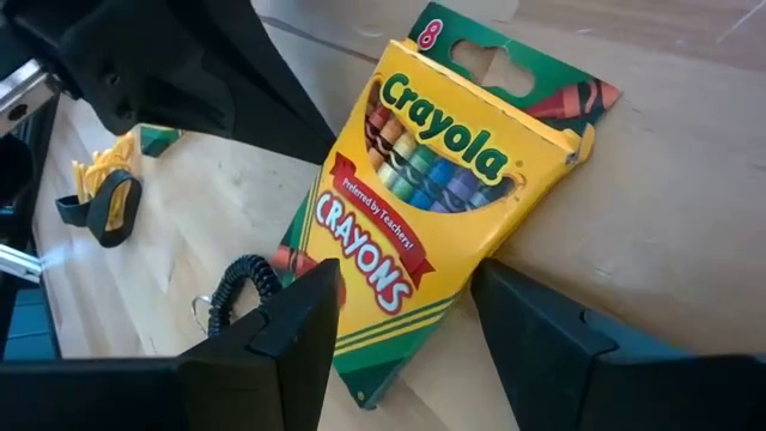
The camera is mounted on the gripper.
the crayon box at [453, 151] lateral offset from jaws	Right: 9 mm.
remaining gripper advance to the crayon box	11 mm.
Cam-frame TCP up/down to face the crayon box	Up.
